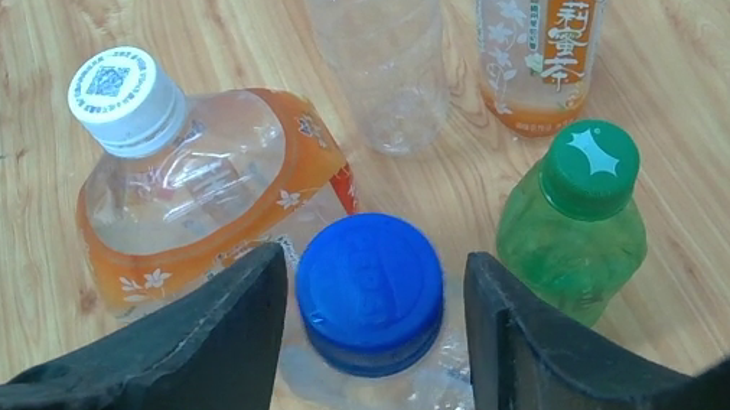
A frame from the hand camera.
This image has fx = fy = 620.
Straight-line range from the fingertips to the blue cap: 3.1 centimeters.
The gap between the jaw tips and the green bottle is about 10.0 centimeters.
